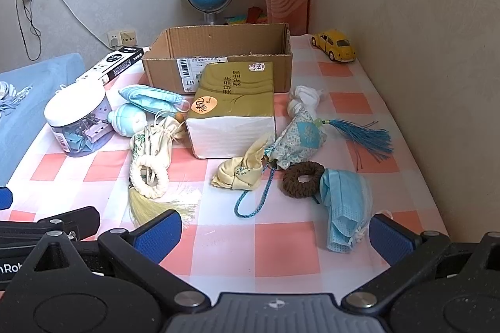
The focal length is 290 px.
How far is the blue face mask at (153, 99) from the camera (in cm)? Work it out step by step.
Physical span ≈ 3.1 cm
Edges: (150, 112), (156, 88)
Span in the image = sqrt((156 - 150)^2 + (112 - 88)^2) = 25 px
Distance from the camera = focal length * physical span / span in the image = 290 * 3.1 / 25 = 36.0 cm
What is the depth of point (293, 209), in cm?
28.3
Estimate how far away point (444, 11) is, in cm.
25.5
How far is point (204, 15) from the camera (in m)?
1.198
